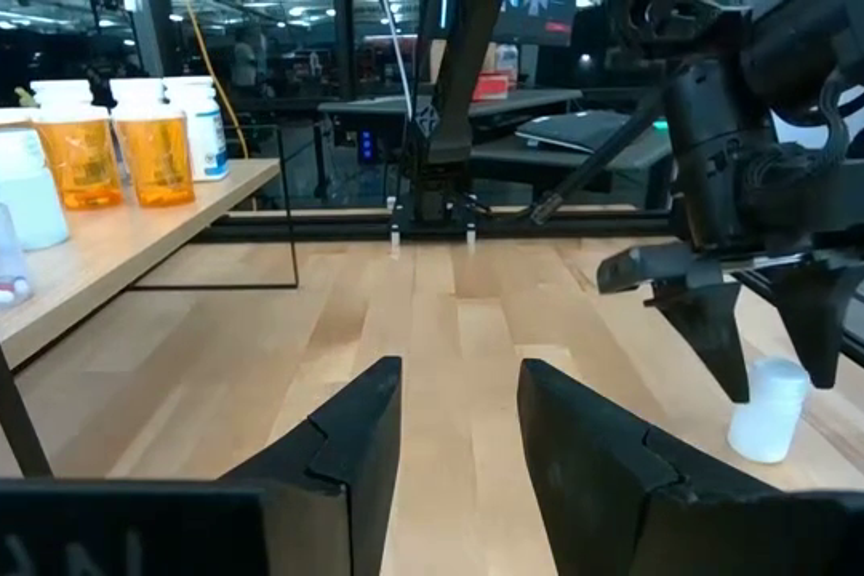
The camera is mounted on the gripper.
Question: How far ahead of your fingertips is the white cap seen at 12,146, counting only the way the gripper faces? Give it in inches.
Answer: Approx. 7.0 inches.

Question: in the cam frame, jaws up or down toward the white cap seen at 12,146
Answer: Up.

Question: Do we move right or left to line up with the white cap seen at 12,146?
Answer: Left.

